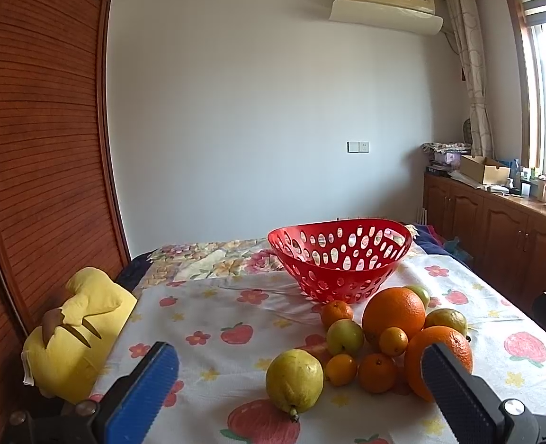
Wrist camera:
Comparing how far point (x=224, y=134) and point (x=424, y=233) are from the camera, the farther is point (x=224, y=134).
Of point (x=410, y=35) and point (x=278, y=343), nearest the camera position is point (x=278, y=343).
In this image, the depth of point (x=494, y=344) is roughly 30 centimeters.
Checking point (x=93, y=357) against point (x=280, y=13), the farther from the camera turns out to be point (x=280, y=13).
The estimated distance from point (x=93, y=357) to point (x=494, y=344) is 73 centimeters.
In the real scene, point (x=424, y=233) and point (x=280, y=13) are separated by 184 centimeters, point to point.
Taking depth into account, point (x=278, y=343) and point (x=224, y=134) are 188 centimeters apart.
